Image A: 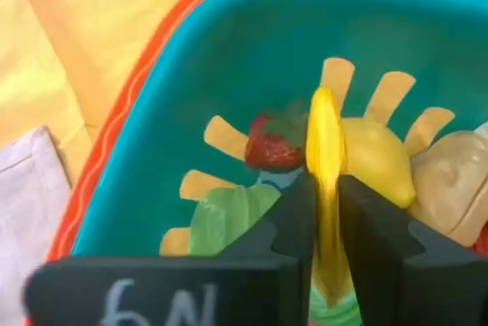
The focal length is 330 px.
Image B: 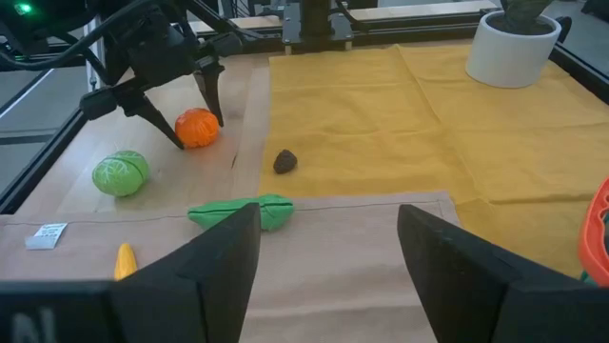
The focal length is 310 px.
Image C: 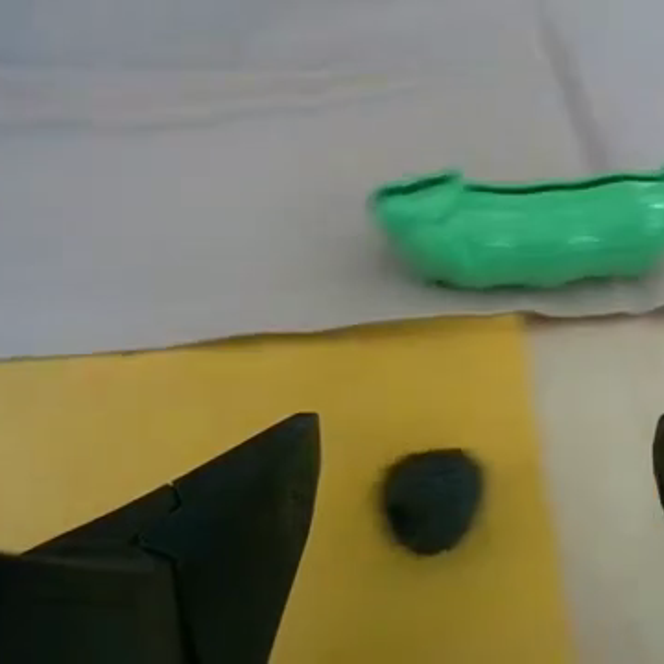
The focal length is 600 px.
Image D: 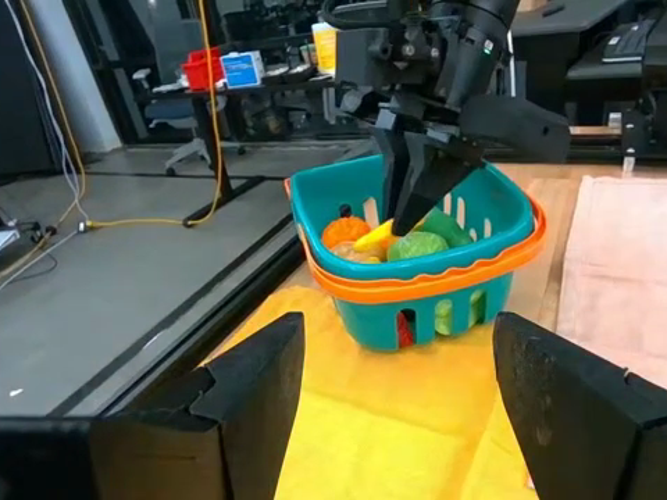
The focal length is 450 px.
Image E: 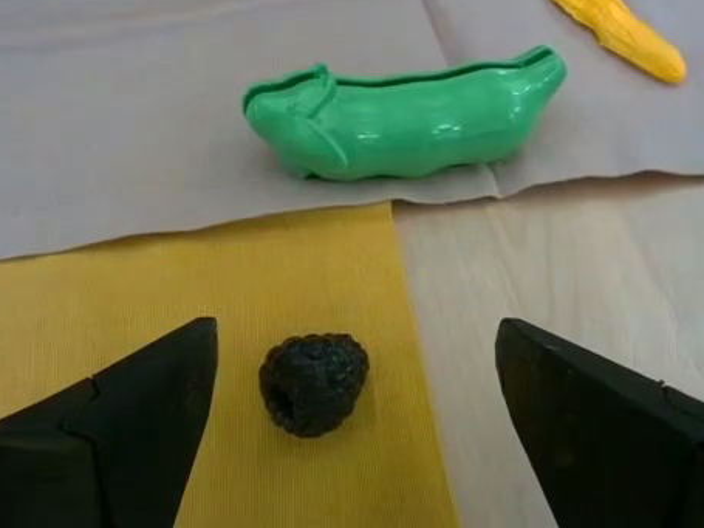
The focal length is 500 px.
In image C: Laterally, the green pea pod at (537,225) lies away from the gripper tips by 2.1 centimeters to the right.
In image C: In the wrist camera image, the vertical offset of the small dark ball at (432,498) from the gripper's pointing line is 2.3 centimeters down.
